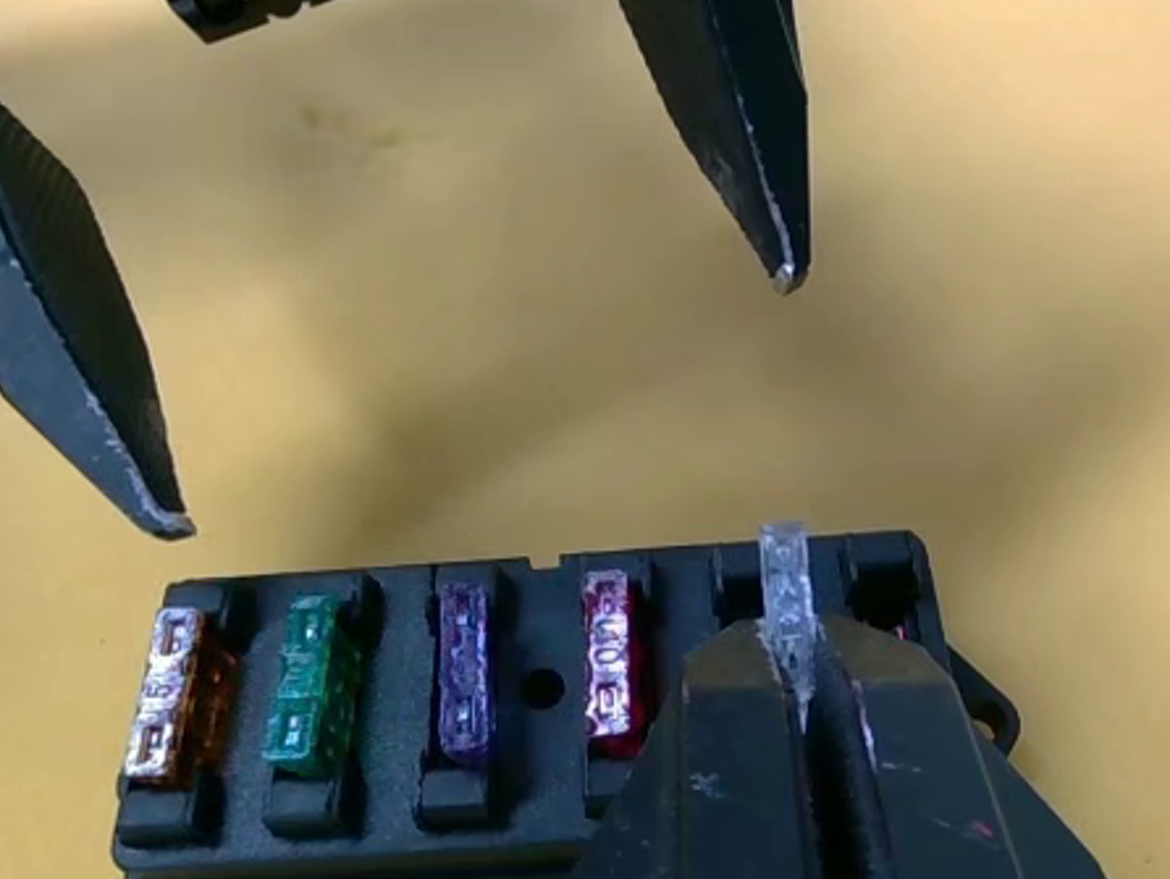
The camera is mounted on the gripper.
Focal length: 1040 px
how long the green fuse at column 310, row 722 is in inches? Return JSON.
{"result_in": 0.8}

